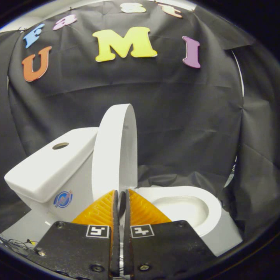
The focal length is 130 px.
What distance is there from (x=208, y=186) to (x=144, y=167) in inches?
26.68

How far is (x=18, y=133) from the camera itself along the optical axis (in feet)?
2.369

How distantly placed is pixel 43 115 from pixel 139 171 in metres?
1.020

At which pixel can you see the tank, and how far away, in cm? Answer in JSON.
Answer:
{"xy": [53, 165], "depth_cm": 18.8}

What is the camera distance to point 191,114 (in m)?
0.881

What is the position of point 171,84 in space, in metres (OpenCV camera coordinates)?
(0.234, -0.435, 0.768)

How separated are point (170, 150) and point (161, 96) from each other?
0.502 m

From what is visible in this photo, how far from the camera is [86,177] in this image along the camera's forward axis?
0.283 metres

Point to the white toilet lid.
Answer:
(114, 150)

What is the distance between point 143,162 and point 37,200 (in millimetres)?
988

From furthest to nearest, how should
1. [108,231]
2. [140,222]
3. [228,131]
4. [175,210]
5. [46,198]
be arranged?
[228,131], [175,210], [46,198], [140,222], [108,231]

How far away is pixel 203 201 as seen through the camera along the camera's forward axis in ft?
1.454

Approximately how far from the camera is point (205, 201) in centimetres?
43.7

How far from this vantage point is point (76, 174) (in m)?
0.240

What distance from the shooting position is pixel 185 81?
0.756 m

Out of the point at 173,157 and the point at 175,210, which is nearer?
the point at 175,210

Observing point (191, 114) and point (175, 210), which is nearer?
point (175, 210)

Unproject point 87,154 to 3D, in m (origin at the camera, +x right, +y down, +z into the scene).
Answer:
(-0.133, 0.042, 0.295)

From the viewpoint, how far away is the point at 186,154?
1.031 m
